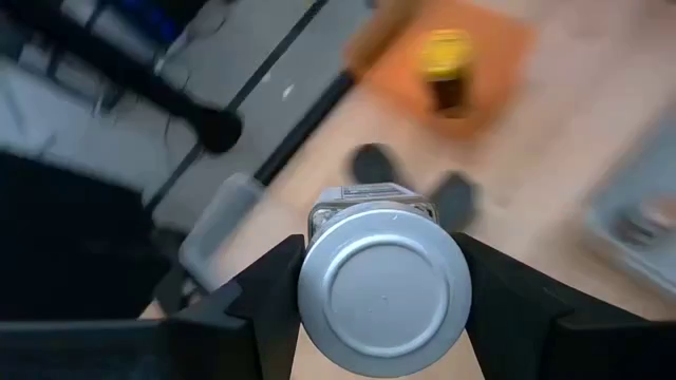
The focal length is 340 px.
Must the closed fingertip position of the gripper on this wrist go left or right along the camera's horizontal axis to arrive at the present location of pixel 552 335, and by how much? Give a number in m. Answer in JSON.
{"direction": "right", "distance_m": 0.027}

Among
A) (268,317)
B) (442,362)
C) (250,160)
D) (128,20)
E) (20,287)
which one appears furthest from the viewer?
(128,20)

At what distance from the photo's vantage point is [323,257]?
0.086m

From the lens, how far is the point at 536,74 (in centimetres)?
38.9

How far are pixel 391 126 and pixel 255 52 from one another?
62.93 inches

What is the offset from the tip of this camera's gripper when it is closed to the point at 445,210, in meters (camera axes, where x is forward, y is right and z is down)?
(0.190, 0.081, -0.004)

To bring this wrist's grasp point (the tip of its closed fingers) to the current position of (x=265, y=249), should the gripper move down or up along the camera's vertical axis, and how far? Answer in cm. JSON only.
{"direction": "down", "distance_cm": 5.5}

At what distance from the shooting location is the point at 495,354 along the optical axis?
0.077 metres

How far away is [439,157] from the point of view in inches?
15.83

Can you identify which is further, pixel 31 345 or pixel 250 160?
pixel 250 160

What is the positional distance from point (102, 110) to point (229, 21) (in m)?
1.027

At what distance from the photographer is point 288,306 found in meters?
0.088

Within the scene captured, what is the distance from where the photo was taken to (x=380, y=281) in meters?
0.085

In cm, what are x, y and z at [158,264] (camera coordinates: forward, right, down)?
(141.7, -75.7, 29.6)

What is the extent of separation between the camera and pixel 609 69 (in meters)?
0.362

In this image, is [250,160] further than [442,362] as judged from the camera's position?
Yes

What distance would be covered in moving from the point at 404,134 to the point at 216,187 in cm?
137.8

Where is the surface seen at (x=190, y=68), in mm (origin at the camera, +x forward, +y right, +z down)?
(1963, -866, -723)

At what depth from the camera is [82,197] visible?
53.86 inches

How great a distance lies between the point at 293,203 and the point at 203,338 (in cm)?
41.3

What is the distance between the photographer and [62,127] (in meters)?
2.297

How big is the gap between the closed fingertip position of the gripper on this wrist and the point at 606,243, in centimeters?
29.1

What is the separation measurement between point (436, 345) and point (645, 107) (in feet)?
1.310

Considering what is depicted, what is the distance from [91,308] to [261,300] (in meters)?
1.262

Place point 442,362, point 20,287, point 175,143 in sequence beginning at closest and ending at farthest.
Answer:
point 442,362, point 20,287, point 175,143

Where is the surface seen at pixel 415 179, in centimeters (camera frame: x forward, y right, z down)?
(40.5, 8.8, -1.6)

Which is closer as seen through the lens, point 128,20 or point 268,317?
point 268,317
